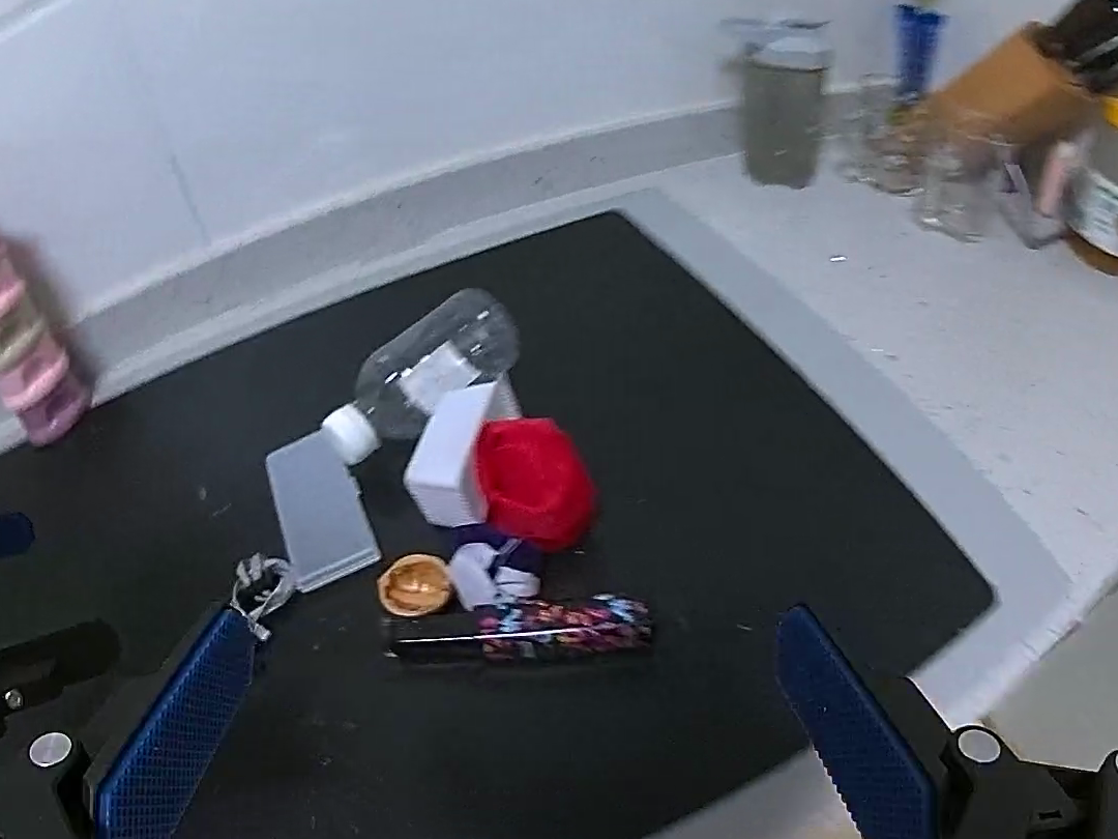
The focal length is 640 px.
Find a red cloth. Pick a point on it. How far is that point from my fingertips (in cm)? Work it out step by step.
Where the fingertips would meet: pixel (519, 610), depth ≈ 12.9 cm
Red cloth: pixel (529, 468), depth ≈ 30.3 cm
Ahead = object depth - fingertip depth = 30.3 - 12.9 = 17.4 cm
Right of the fingertips ≈ 0.6 cm
Down from the fingertips ≈ -2.1 cm
Straight-line distance = √(ahead² + right² + down²) = √(17.4² + 0.6² + (-2.1)²) = 17.5 cm
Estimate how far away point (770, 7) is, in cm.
50.5
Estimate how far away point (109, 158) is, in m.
0.397
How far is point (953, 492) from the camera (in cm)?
30.4
